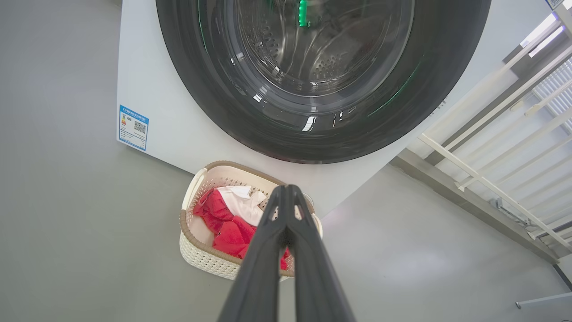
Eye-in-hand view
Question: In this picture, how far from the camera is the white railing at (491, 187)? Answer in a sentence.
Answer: It's about 1.508 m away.

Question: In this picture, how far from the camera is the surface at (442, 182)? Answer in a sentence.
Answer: It's about 1.451 m away.

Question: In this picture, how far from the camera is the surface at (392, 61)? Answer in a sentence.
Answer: It's about 0.356 m away.

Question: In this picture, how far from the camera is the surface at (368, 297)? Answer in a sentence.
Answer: It's about 0.612 m away.

